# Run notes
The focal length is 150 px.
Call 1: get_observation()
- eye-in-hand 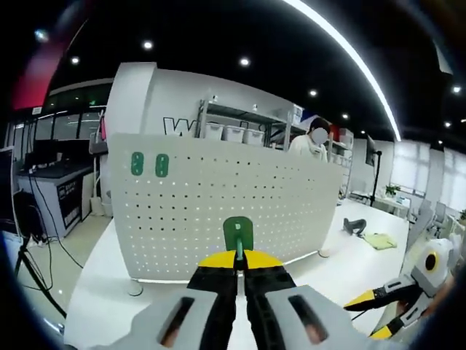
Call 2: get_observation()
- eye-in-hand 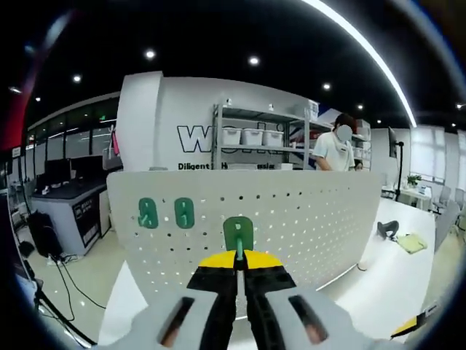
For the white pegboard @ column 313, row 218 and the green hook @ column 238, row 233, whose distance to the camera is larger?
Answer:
white pegboard
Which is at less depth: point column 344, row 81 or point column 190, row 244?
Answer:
point column 190, row 244
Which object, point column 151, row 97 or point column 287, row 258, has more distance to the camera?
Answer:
point column 151, row 97
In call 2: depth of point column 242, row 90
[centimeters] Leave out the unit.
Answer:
254.5
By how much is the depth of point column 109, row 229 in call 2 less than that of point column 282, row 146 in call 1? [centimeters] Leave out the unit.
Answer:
131.4
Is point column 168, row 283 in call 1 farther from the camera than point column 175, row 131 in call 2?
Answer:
No.
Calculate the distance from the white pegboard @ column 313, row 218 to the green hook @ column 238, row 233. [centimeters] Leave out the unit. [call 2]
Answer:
20.3
